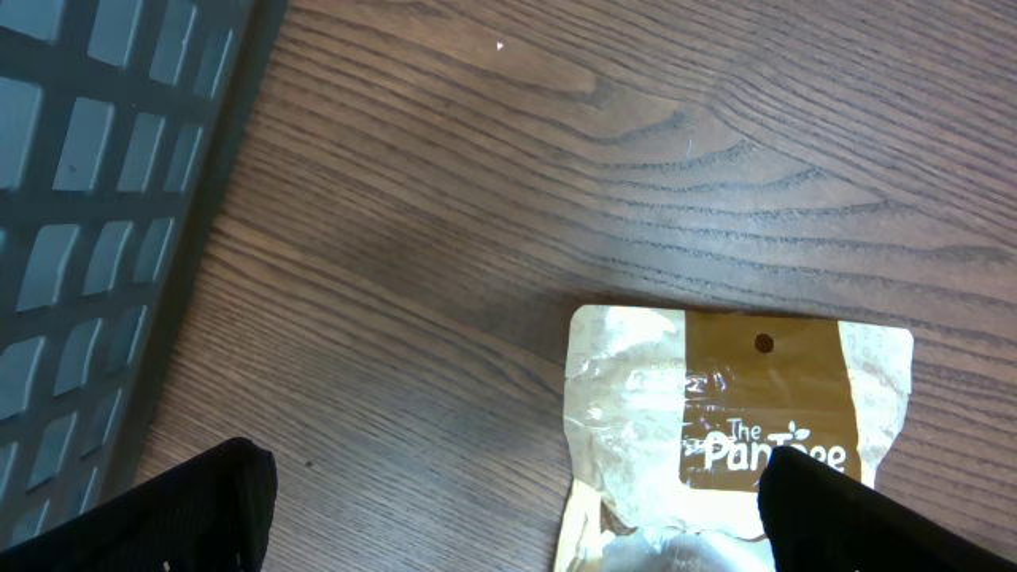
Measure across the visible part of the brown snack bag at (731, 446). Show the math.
True span ≈ 12.9 cm
Edge pixels: (568, 437), (884, 455)
Span in the image = √((884 - 568)² + (455 - 437)²) = 317 px
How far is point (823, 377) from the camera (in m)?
0.197
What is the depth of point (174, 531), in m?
0.073
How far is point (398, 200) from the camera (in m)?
0.235
